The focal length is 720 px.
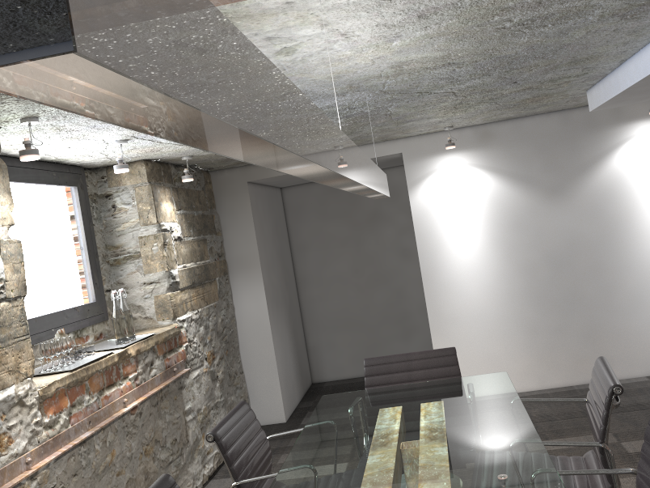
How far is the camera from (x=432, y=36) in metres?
2.58

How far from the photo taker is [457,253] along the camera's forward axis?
5698 mm

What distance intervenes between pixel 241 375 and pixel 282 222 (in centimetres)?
179

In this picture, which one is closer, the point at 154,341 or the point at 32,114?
the point at 32,114

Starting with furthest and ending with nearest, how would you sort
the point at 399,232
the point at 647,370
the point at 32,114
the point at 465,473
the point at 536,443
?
the point at 399,232, the point at 647,370, the point at 32,114, the point at 536,443, the point at 465,473

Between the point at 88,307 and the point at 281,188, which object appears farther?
the point at 281,188

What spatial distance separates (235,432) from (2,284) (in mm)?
1088

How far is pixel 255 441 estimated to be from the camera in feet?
9.91

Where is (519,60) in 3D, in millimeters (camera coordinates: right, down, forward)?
(899, -849, 3289)

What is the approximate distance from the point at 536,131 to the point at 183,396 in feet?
10.9

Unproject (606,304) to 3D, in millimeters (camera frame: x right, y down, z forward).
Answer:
(2199, 473, 5554)

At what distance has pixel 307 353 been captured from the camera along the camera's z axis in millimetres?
7297

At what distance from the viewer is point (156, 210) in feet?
15.1

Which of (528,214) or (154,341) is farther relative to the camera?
(528,214)

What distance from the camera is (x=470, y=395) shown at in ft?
10.2

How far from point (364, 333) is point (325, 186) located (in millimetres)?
1522

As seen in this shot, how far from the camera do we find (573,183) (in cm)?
555

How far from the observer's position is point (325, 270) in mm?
7237

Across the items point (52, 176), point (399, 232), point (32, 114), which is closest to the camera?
point (32, 114)

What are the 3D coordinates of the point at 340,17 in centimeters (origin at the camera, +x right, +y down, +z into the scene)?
(5, -69, 218)

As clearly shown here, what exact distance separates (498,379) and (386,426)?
0.72 m

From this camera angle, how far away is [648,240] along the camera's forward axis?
549 centimetres

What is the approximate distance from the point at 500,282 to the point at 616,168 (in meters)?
1.25
